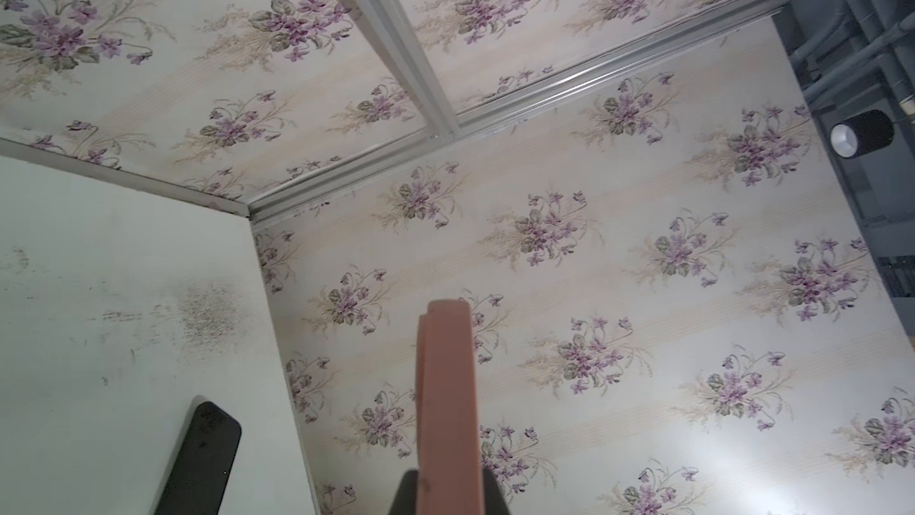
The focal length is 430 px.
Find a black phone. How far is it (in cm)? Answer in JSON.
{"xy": [188, 508], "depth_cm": 46.8}
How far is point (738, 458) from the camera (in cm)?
66.8
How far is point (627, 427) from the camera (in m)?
0.702
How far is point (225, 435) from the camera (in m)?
0.546
